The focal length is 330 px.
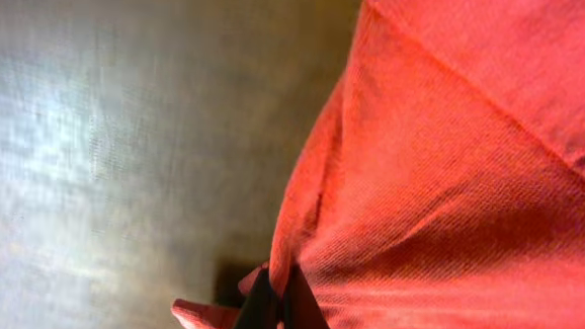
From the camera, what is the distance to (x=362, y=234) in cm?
8.7

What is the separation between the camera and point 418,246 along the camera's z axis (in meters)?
0.087

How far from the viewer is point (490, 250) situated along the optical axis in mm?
84

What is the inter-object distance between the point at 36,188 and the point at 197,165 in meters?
0.052

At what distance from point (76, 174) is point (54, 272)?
4.5 cm

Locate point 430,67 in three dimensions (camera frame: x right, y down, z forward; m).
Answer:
(0.029, -0.021, 0.070)

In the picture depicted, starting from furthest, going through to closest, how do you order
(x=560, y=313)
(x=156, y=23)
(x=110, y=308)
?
(x=110, y=308), (x=560, y=313), (x=156, y=23)

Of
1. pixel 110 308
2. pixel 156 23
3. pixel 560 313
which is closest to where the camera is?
pixel 156 23

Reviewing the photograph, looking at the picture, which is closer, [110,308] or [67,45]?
[67,45]

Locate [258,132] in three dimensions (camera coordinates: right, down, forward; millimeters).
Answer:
(-8, -8, 81)

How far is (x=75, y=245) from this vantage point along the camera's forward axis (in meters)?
0.104

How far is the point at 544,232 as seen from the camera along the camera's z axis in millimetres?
81

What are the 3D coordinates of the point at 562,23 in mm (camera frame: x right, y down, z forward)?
(51, -27, 63)

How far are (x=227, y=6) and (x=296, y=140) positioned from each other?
3.3 cm

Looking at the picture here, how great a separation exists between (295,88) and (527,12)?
0.154 ft

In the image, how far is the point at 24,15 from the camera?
2.84 inches

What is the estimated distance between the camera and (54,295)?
116mm

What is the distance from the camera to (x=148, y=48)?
0.073 m

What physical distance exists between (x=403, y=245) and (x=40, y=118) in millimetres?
101

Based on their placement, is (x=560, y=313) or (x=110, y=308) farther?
(x=110, y=308)

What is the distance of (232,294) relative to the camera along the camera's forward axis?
10.8 centimetres

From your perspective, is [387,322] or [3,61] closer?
[3,61]
